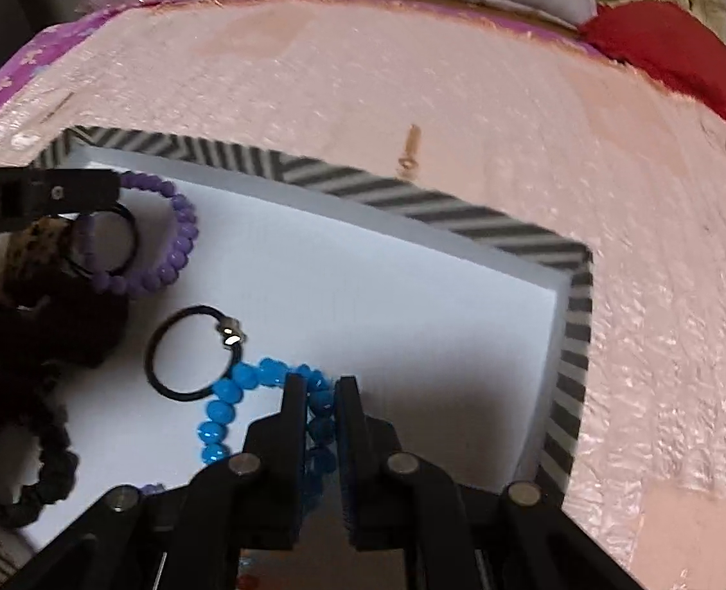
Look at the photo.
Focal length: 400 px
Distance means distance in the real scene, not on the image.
The vector from the spot at pixel (47, 418) to the spot at pixel (441, 355) has a length of 17.8 cm.
The actual distance between the spot at pixel (308, 569) and the spot at pixel (520, 89) is close to 35.0 cm.
The distance between the lens and the spot at pixel (520, 89) is 28.0 cm.
The spot at pixel (234, 441) has a depth from the camera of 14.1 cm.
The z-distance from the camera to the spot at pixel (278, 401) is 15.0 cm.
Along the camera's viewing axis, the spot at pixel (308, 569) is 11.6 cm out.
The estimated depth of the spot at pixel (441, 355) from the camera is 15.9 cm.
Relative to the camera, the spot at pixel (44, 446) sits at a depth of 12.3 cm.
